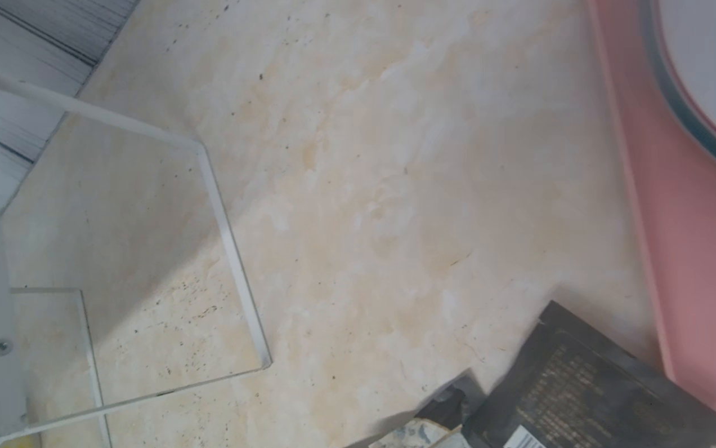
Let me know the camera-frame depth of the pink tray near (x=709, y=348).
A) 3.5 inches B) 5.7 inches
B
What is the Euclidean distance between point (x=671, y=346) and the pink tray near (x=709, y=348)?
0.5 inches
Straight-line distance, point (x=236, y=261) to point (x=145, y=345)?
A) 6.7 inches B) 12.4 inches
A
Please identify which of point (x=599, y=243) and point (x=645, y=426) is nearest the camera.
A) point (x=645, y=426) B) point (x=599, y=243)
A
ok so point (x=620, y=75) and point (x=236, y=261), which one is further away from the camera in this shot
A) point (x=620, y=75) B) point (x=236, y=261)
B
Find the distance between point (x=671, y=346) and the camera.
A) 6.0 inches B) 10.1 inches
A
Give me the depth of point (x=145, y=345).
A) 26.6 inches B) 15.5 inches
B
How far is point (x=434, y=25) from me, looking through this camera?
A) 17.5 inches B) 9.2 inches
B
